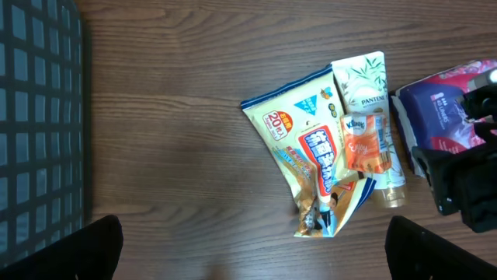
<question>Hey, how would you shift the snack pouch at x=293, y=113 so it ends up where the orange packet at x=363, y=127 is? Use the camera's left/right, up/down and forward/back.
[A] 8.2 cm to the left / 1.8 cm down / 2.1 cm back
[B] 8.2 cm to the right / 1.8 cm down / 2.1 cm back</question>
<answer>[B] 8.2 cm to the right / 1.8 cm down / 2.1 cm back</answer>
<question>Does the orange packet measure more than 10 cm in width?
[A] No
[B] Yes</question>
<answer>[A] No</answer>
